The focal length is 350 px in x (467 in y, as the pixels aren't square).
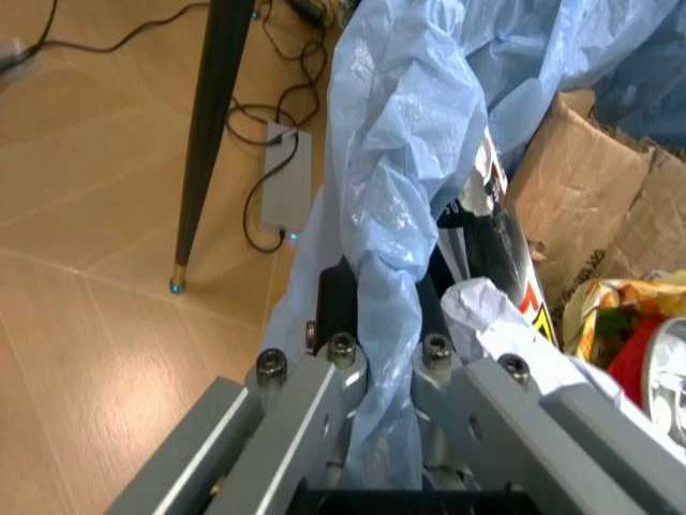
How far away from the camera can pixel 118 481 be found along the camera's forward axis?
645 millimetres

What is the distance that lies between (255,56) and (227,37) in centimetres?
78.9

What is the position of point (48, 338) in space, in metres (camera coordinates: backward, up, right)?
(-0.685, -0.116, -0.580)

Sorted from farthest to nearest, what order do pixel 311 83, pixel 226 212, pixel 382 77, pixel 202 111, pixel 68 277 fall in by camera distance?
pixel 311 83
pixel 226 212
pixel 68 277
pixel 202 111
pixel 382 77

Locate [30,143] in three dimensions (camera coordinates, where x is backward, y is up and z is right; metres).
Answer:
(-0.800, 0.204, -0.719)

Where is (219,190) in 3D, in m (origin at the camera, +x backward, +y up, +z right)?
(-0.928, 0.140, -0.324)

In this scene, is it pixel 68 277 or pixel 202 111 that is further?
pixel 68 277

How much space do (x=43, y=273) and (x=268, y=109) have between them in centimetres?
65.0

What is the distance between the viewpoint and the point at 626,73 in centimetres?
16.5

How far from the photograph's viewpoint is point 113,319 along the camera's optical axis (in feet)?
2.42

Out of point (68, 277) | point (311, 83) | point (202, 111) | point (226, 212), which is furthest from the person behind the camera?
point (311, 83)

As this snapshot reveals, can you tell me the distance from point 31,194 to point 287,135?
2.018 feet

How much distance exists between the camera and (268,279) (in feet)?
2.94

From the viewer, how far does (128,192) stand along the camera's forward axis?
2.759 ft

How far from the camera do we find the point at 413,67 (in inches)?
3.82

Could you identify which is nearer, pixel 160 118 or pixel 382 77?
pixel 382 77

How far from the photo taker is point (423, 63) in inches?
3.84

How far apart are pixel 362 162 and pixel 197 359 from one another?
2.540 ft

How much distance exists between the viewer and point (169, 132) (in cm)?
93.3

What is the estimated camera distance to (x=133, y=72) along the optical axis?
37.50 inches

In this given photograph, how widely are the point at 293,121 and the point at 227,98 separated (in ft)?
2.10

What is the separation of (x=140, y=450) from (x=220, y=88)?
1.806 feet

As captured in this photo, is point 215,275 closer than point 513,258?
No
